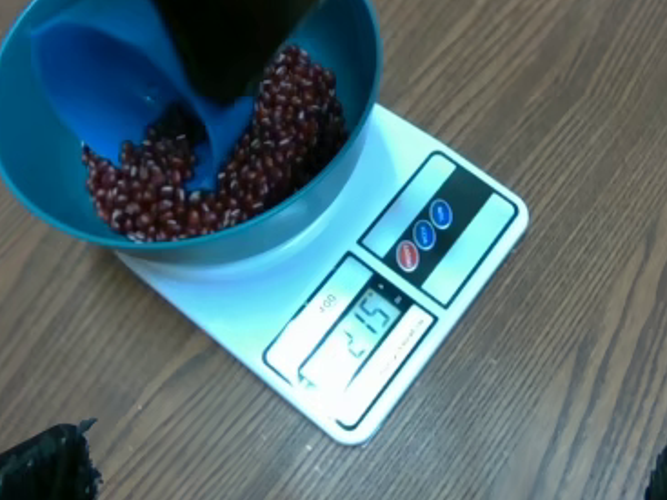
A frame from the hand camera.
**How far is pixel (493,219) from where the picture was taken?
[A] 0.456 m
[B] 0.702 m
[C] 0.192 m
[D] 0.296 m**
[D]

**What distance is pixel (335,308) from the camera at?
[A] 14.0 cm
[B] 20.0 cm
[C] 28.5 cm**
[C]

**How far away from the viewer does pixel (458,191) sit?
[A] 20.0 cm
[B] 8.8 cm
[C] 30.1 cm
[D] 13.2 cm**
[C]

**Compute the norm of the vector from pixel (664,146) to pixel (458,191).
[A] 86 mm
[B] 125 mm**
[B]

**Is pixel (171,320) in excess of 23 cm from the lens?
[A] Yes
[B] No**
[A]

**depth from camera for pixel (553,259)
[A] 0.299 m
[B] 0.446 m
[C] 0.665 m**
[A]

